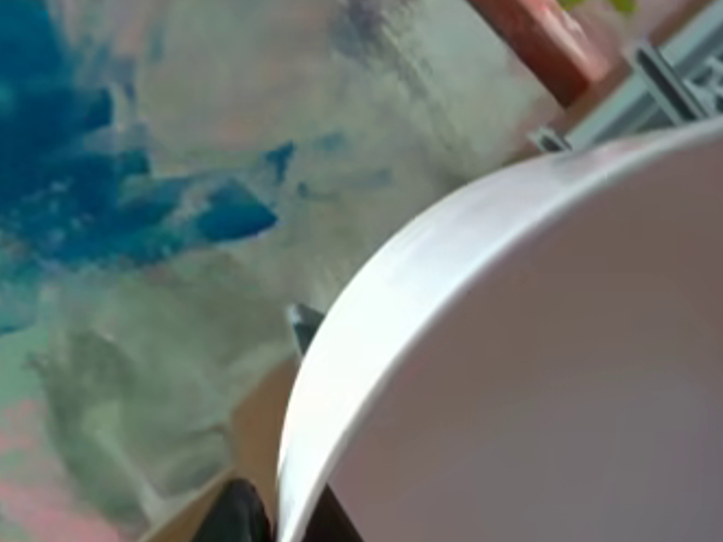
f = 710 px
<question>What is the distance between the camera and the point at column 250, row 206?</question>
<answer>Roughly 495 millimeters.</answer>
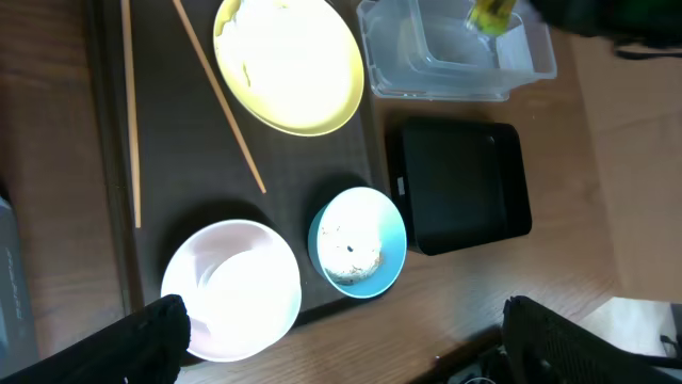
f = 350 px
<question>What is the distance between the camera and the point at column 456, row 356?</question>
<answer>Roughly 498 millimeters.</answer>
